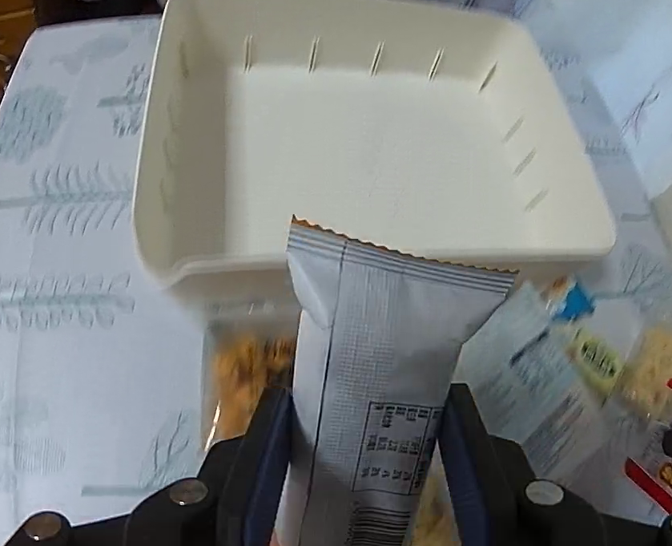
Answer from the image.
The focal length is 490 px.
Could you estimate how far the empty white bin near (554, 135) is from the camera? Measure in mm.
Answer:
362 mm.
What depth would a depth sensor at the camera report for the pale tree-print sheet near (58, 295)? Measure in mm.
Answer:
307 mm.
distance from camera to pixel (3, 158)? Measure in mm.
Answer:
341 mm.
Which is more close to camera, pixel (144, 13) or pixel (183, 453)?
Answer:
Pixel (183, 453).
